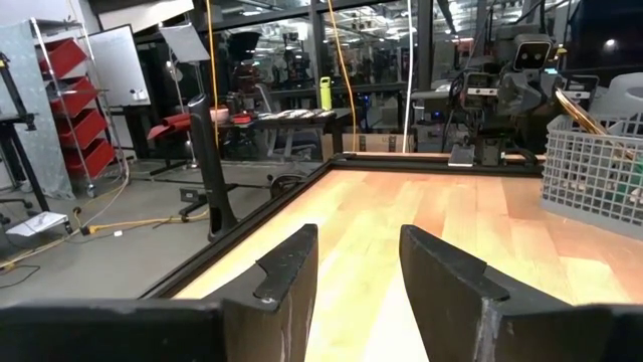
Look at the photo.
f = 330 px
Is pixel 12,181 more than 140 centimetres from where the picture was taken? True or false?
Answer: true
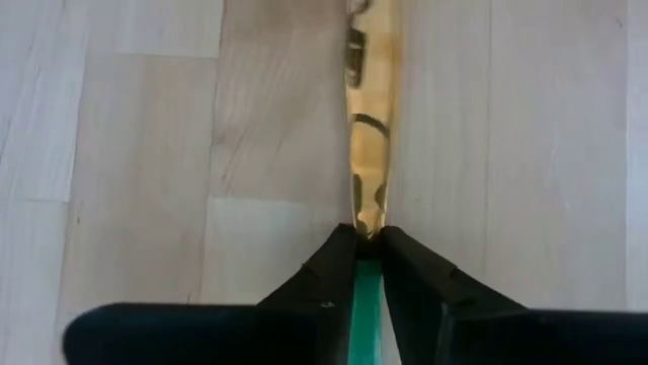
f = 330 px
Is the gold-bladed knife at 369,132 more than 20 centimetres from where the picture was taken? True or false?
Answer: false
